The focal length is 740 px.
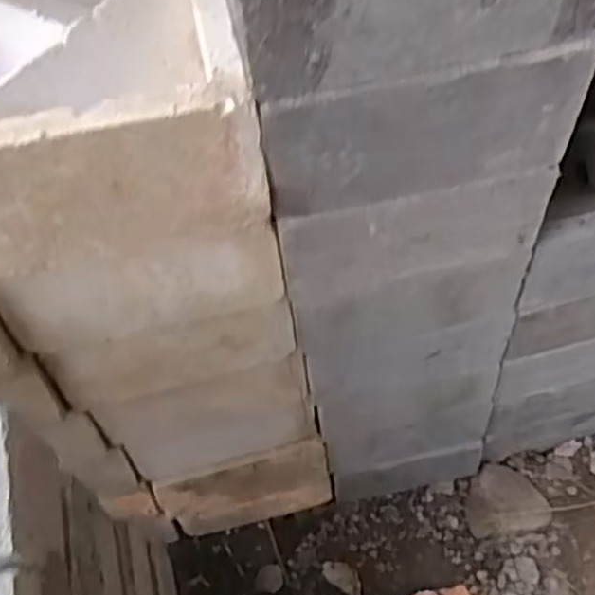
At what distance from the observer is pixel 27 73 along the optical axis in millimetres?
445

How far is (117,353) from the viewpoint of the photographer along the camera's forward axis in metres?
0.597

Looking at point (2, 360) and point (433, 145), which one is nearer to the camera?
point (433, 145)

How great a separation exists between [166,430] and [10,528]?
13.58 inches

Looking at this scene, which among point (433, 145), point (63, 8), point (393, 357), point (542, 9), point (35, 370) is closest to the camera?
point (542, 9)

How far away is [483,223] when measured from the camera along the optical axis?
54.9 cm

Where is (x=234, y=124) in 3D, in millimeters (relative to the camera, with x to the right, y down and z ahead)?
(-34, -94, 422)

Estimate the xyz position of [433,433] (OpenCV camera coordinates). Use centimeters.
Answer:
(16.3, 16.3, 87.2)

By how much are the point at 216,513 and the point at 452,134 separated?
0.616 m

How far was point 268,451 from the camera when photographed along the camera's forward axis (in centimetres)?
82.3

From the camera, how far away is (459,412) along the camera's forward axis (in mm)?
841

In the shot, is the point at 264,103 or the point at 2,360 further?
the point at 2,360

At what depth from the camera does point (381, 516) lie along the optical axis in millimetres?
975

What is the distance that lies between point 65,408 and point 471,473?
58.6cm

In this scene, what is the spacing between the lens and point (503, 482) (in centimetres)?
99.5

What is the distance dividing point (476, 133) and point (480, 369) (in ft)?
1.165

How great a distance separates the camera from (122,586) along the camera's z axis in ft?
2.105

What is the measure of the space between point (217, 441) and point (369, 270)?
1.030 ft

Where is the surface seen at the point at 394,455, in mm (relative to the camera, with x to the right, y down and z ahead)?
(120, 195, 896)

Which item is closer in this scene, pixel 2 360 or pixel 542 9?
pixel 542 9

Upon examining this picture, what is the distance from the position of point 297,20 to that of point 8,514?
29.8cm

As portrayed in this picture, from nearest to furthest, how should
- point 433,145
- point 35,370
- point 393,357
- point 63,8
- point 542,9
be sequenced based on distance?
point 542,9, point 433,145, point 63,8, point 35,370, point 393,357

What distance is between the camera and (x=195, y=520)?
3.034 ft
